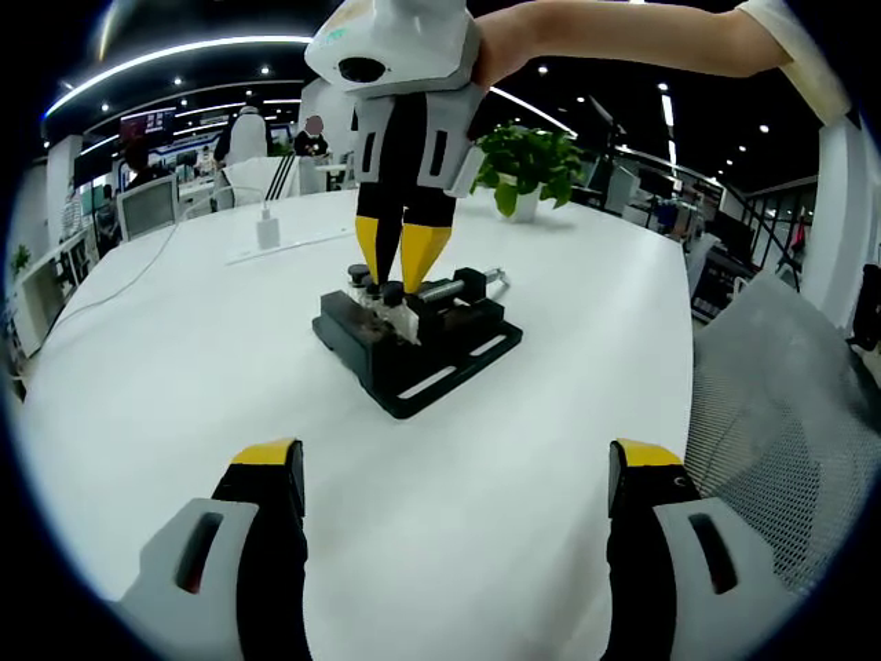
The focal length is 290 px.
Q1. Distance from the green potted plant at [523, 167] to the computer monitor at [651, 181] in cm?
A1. Roughly 473.1 cm

